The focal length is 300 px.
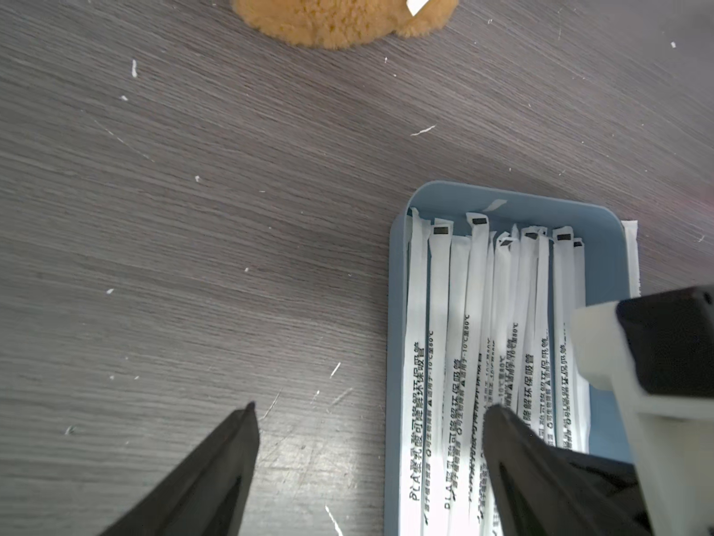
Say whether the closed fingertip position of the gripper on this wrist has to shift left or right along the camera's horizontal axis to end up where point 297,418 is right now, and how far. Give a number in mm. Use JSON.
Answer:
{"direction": "left", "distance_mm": 38}

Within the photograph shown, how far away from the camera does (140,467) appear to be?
0.531 feet

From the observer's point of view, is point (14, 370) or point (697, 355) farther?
point (14, 370)

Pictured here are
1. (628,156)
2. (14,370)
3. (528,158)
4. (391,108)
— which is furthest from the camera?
(628,156)

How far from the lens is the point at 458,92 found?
0.242m

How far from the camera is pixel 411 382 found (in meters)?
0.199

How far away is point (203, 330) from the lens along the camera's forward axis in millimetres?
175

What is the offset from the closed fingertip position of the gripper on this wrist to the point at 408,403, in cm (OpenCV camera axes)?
(3.2, 3.4, 10.0)

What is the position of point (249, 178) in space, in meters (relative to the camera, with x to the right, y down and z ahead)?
(-0.068, -0.053, 0.188)

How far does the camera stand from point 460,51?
246 millimetres

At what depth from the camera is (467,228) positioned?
223 millimetres

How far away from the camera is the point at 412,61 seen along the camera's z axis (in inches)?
9.09

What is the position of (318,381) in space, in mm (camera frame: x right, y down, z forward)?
(-24, 67, 192)

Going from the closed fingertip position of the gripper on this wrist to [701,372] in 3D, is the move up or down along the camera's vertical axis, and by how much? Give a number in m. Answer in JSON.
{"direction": "up", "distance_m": 0.020}

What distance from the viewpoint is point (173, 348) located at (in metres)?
0.170

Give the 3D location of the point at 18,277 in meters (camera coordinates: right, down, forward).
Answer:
(-0.168, 0.004, 0.152)

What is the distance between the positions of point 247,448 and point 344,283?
0.396 ft

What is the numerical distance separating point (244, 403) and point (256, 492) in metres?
0.048

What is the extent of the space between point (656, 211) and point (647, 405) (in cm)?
31.9

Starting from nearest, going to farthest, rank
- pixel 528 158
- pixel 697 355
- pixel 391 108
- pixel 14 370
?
pixel 697 355 → pixel 14 370 → pixel 391 108 → pixel 528 158

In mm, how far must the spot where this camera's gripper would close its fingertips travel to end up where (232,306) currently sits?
116

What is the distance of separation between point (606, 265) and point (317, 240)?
0.228 meters

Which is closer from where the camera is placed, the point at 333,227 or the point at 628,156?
the point at 333,227

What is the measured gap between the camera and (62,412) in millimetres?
154

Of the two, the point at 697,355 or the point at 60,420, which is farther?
the point at 60,420

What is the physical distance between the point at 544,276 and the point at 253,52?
26.3 centimetres

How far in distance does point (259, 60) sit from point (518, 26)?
24.0 cm
